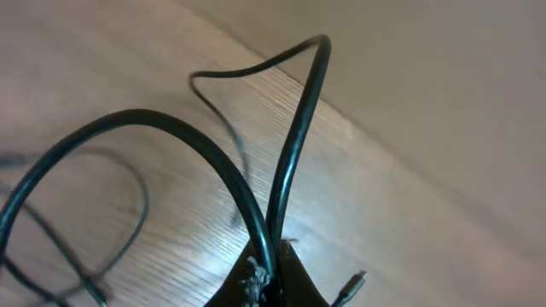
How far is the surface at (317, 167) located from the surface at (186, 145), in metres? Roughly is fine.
Approximately 0.17 m.
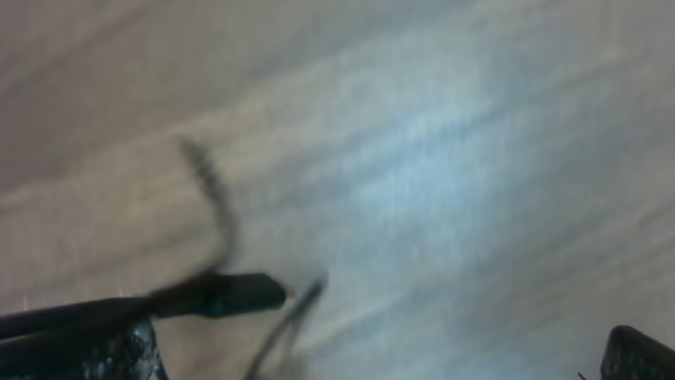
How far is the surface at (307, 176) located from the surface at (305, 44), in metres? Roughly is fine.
Approximately 0.09 m.
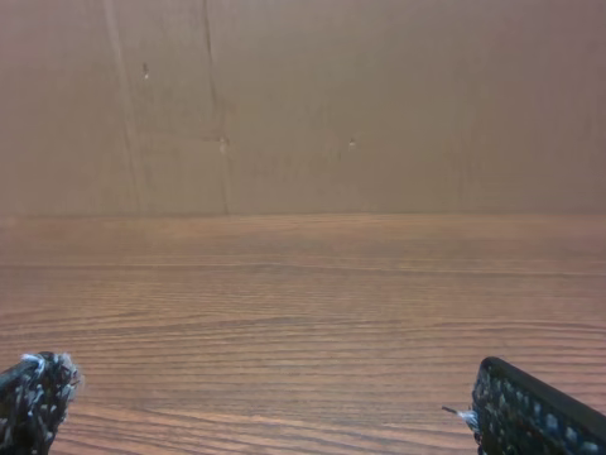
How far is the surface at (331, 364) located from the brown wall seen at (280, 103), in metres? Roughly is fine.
Approximately 0.37 m.
